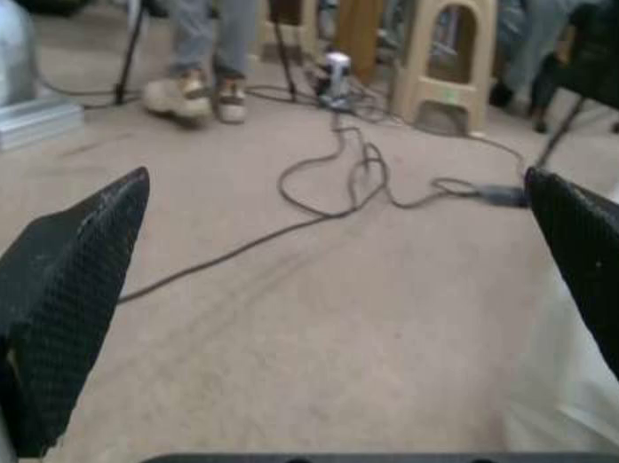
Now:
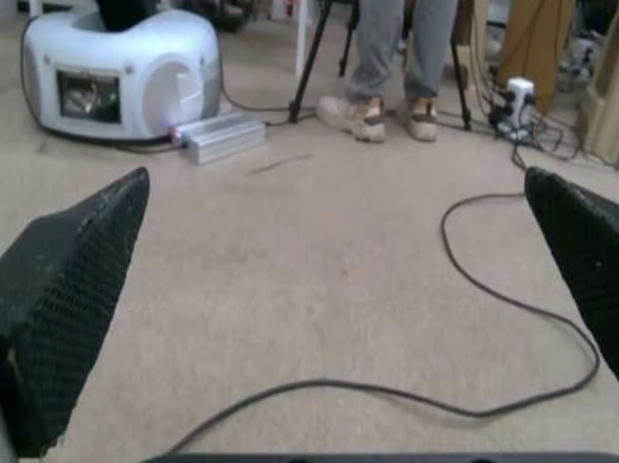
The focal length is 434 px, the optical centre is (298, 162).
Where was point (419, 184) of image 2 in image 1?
[235, 153]
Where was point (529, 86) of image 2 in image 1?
[345, 59]
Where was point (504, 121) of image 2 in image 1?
[326, 92]
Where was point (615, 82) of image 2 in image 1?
[411, 53]
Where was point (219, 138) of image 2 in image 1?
[26, 124]
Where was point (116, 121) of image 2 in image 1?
out of view
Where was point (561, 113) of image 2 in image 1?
[380, 82]
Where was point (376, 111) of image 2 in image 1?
[196, 85]
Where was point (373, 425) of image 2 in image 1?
[143, 361]
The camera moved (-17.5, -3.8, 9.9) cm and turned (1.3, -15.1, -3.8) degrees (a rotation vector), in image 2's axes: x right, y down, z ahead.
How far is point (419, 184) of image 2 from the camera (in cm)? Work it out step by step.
Same point in image 1: (235, 153)
Lens distortion: small
Without the rotation = (235, 153) rotated by (-1.3, 15.1, 3.8) degrees = (350, 163)
Disparity in x = 350 − 419 = -69 px
Pixels from centre = 350 − 298 = 52 px
Depth = (focal length × move right − pixels from centre × move ahead) / disparity = (434 × (-17.5) − 52 × 9.9) / (-69) = (-7595 − 514.8) / (-69) = -8109.8 / (-69) = 117.5 cm
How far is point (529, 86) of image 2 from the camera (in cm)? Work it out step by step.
Same point in image 1: (345, 59)
Lens distortion: small, but non-square pixels can throw off triangulation
Estimated depth ≈ 150.7 cm
